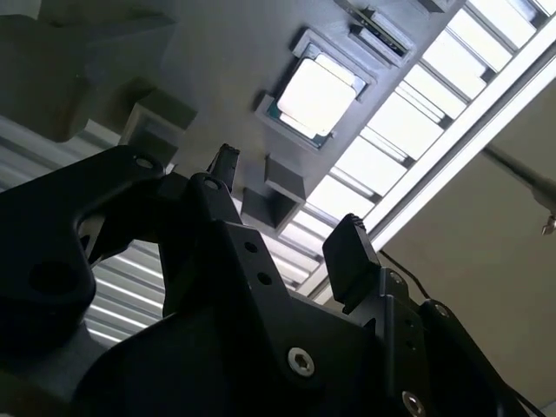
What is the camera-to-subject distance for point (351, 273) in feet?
0.423

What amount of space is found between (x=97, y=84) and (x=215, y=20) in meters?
0.132

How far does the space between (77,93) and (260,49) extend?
14.6 centimetres

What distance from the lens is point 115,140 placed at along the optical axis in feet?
0.857

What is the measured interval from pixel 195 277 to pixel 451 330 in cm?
7.7

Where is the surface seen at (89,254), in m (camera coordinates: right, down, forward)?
(-0.047, 0.012, 0.084)

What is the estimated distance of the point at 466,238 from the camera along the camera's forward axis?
133.6 cm

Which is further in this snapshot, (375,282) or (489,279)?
(489,279)

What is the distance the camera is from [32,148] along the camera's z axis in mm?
264

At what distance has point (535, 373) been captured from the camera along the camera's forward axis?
72.91 inches

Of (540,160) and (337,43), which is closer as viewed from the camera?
(337,43)

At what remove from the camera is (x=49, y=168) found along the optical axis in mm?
273

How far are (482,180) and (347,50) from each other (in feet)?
3.915

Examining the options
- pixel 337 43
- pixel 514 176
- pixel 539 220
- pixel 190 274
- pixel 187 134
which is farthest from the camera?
pixel 539 220

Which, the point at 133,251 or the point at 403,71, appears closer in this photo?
the point at 403,71

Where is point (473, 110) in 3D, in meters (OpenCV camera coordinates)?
(0.146, -0.072, 0.253)

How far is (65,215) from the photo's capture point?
2.80 inches

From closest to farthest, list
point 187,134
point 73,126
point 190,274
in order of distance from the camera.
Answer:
point 190,274 → point 73,126 → point 187,134

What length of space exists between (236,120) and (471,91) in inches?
6.74

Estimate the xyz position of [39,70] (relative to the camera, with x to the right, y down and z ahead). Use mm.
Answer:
(-70, -40, 100)

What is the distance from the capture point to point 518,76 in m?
0.241

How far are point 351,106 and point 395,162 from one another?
6.5 centimetres

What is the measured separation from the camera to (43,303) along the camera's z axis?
0.176ft
